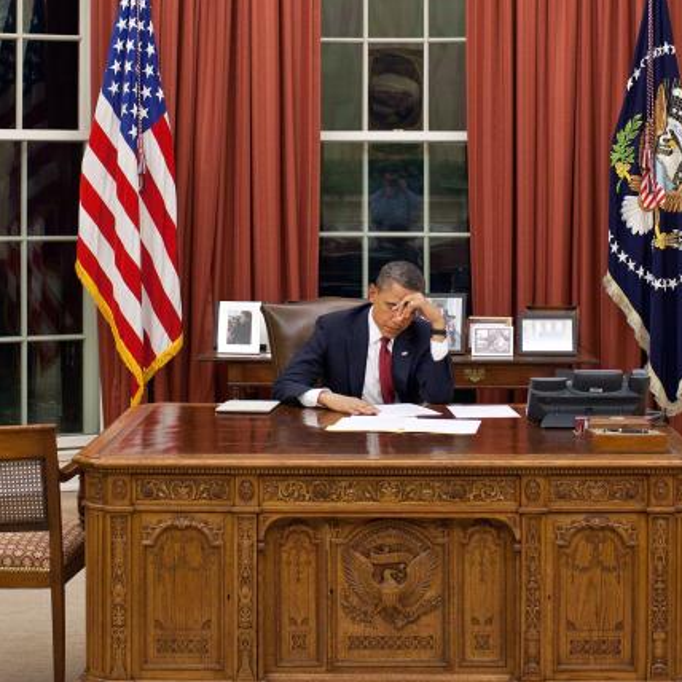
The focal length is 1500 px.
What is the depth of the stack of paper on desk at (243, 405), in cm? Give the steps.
Edge pixels: (216, 405), (277, 406)
Real size ≈ 20.3 cm
Size in the image = √((277 − 216)² + (406 − 405)²) = 61 px
Distance from the camera = focal length × real size ÷ size in the image = 1500 × 20.3 ÷ 61 = 499.2 cm
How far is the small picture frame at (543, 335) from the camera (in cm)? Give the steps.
Edge pixels: (517, 332), (577, 332)
Real size ≈ 26.4 cm
Size in the image = 577 − 517 = 60 px
Distance from the camera = focal length × real size ÷ size in the image = 1500 × 26.4 ÷ 60 = 660.0 cm
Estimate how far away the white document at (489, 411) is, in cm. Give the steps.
Edge pixels: (450, 411), (517, 411)
Real size ≈ 22.1 cm
Size in the image = 517 − 450 = 67 px
Distance from the camera = focal length × real size ÷ size in the image = 1500 × 22.1 ÷ 67 = 494.8 cm
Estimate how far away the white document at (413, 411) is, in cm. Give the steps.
Edge pixels: (377, 409), (442, 411)
Real size ≈ 21.3 cm
Size in the image = √((442 − 377)² + (411 − 409)²) = 65 px
Distance from the camera = focal length × real size ÷ size in the image = 1500 × 21.3 ÷ 65 = 491.5 cm
